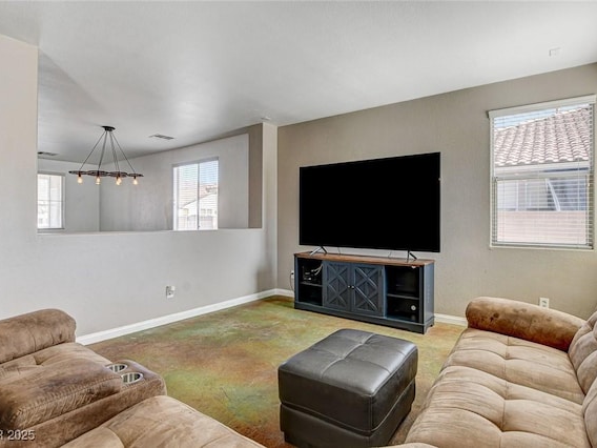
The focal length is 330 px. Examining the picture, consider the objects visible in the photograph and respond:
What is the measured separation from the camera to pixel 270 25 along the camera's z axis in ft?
8.27

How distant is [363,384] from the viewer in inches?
60.4

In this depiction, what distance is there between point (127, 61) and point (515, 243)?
13.9ft

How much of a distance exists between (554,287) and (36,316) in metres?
4.19

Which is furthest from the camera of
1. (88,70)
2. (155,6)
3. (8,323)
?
(88,70)

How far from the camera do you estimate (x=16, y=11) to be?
8.03 ft

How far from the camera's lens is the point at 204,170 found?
256 inches

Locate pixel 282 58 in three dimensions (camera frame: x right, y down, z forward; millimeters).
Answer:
(-143, -1502, 3017)

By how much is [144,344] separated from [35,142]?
2.06 metres

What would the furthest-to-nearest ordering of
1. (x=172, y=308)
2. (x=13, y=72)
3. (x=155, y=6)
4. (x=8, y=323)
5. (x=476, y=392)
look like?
(x=172, y=308), (x=13, y=72), (x=155, y=6), (x=8, y=323), (x=476, y=392)

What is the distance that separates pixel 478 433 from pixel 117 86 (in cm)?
436

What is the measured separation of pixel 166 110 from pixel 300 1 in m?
2.98

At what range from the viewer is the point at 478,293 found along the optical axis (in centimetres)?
355

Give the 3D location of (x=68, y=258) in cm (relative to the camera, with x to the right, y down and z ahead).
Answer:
(-215, 32, 321)

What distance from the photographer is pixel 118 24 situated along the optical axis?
2.55m

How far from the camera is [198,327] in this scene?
3760 mm

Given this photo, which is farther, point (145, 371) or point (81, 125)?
point (81, 125)

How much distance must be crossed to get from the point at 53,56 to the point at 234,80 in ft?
5.27

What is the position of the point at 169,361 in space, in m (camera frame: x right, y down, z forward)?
(-1.09, 1.16, 2.86)

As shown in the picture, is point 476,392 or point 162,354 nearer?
point 476,392

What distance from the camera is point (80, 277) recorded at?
3.29m

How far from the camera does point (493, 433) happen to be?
3.46 feet

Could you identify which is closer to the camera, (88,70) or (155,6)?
(155,6)
